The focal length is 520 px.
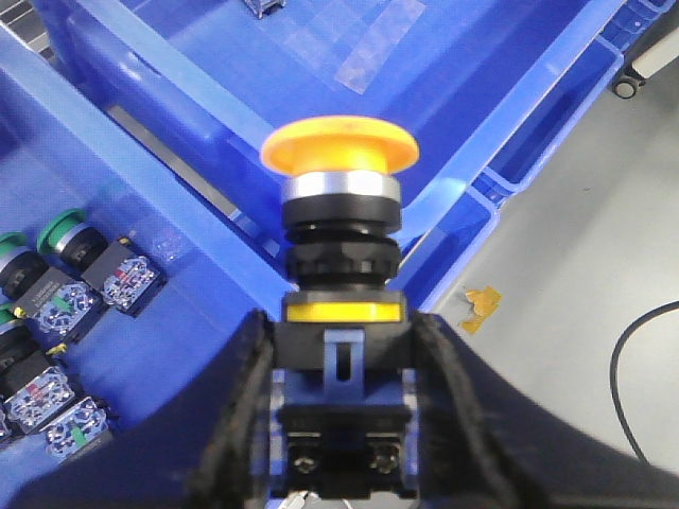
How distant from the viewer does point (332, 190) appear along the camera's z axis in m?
0.109

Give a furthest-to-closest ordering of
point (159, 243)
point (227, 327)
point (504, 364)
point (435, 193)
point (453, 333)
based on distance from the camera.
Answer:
point (504, 364) > point (227, 327) > point (159, 243) > point (435, 193) > point (453, 333)

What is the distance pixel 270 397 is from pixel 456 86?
0.428 meters

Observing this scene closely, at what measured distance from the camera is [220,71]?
44.3 cm

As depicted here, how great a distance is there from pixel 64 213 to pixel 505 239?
118.1 cm

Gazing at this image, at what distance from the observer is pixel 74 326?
32.6cm

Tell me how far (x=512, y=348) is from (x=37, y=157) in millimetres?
1112

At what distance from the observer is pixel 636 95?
1.580 meters

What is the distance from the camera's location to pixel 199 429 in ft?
0.243

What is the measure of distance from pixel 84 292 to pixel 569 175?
137.9 cm

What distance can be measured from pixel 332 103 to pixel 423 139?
3.39 inches

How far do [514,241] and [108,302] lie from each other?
3.865 ft

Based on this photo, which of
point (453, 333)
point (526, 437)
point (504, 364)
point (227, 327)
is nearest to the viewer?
point (526, 437)

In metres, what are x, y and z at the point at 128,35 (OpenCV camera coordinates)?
(-0.102, -0.095, 0.254)

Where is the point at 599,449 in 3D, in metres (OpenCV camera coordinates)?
(0.035, 0.030, 0.071)

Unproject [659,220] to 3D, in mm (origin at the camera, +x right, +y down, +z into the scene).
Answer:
(851, -29, 1400)

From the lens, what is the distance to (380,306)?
11.6cm

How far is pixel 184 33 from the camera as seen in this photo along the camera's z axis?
448 mm

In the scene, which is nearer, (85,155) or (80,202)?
(85,155)

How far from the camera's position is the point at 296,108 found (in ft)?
1.462

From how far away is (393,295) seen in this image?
0.118 m

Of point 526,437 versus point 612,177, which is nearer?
point 526,437

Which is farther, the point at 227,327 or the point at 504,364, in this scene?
the point at 504,364
